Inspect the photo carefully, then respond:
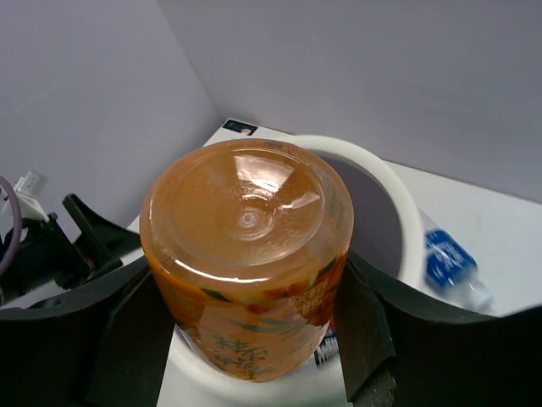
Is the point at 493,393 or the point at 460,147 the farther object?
the point at 460,147

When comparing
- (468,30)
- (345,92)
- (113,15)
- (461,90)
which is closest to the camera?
(468,30)

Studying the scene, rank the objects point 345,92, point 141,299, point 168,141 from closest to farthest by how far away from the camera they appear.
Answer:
1. point 141,299
2. point 345,92
3. point 168,141

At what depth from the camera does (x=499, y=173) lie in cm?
52.1

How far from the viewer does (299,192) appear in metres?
0.108

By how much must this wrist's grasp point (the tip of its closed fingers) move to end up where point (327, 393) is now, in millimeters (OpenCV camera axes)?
(44, 107, 71)

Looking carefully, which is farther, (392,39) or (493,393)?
(392,39)

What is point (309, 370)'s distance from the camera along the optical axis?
23.1cm

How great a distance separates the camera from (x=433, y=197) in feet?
1.901

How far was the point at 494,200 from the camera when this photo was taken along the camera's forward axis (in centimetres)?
54.1

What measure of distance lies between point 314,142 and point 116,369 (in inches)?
11.79

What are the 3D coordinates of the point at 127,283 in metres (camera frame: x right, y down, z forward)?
(-0.040, 0.021, 0.092)

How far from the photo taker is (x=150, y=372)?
104 mm

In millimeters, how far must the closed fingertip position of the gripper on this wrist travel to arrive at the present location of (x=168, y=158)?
774

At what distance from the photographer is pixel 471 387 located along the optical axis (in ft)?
0.163

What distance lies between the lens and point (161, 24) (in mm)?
730

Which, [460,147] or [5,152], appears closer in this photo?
[460,147]

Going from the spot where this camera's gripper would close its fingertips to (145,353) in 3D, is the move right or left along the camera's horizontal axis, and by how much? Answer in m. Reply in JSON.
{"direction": "left", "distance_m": 0.032}

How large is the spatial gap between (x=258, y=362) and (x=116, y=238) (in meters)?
0.383

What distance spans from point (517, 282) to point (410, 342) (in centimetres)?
51.9

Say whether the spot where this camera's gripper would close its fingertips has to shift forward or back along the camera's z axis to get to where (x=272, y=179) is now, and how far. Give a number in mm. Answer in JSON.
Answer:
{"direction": "back", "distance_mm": 37}

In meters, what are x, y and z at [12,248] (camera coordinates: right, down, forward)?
(-0.277, 0.043, 0.350)

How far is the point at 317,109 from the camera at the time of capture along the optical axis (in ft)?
2.211

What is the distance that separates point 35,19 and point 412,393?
2.481ft

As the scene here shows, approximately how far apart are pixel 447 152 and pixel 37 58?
0.735 m

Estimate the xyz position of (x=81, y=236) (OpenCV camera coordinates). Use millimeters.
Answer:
(-238, 36, 414)

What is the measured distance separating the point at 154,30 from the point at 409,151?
59.7 centimetres
